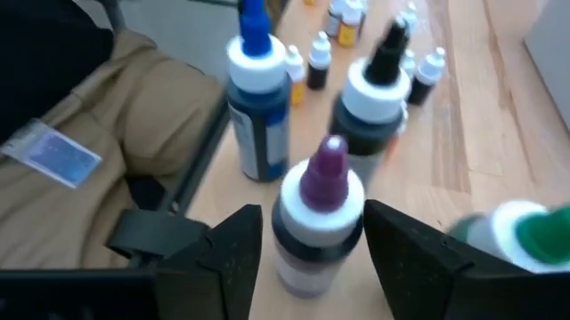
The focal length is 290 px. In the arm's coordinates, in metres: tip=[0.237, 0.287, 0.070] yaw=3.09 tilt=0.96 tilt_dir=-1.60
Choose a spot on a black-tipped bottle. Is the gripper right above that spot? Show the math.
Black-tipped bottle: at (374, 93)
Where the gripper would land: (314, 210)
Offset right in the image ≈ 0.027 m
Offset up in the image ≈ 0.045 m
Image right, in the arm's axes = (cos(yaw), sin(yaw)) = (cos(3.09), sin(3.09)) = (-0.999, 0.052)
Image up, in the arm's axes = (-sin(yaw), cos(yaw)) = (-0.052, -0.999)
Move = offset right × image right + offset up × image up = 0.027 × (-0.999, 0.052) + 0.045 × (-0.052, -0.999) = (-0.029, -0.044) m
Target = tip + move = (0.237, 0.287) + (-0.029, -0.044) = (0.208, 0.243) m
Distance to move = √((-0.029)² + (-0.044)²) = 0.053 m
Lined up (within 0.02 m)? 0.053 ≥ 0.02, so no
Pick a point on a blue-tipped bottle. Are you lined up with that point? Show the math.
Blue-tipped bottle: at (256, 98)
Where the gripper would land: (314, 210)
Offset right in the image ≈ -0.024 m
Offset up in the image ≈ 0.058 m
Image right, in the arm's axes = (cos(yaw), sin(yaw)) = (cos(3.09), sin(3.09)) = (-0.999, 0.052)
Image up, in the arm's axes = (-sin(yaw), cos(yaw)) = (-0.052, -0.999)
Move = offset right × image right + offset up × image up = -0.024 × (-0.999, 0.052) + 0.058 × (-0.052, -0.999) = (0.021, -0.059) m
Target = tip + move = (0.237, 0.287) + (0.021, -0.059) = (0.258, 0.228) m
Distance to move = √(0.021² + (-0.059)²) = 0.063 m
Lined up (within 0.02 m)? 0.063 ≥ 0.02, so no
